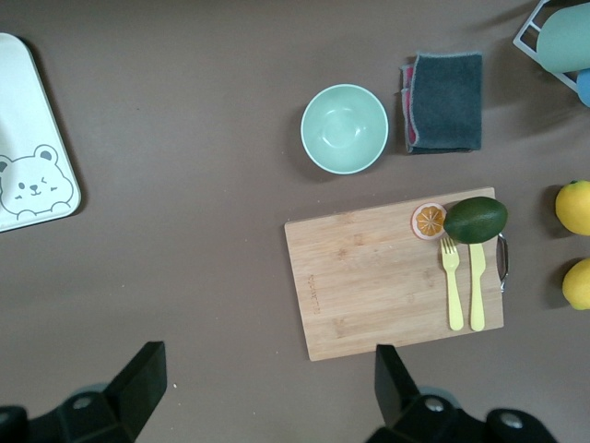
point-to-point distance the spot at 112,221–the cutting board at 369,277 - 16 inches
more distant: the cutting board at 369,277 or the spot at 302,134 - the cutting board at 369,277
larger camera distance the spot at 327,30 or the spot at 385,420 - the spot at 327,30
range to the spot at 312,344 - 23 inches
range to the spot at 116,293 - 23 inches
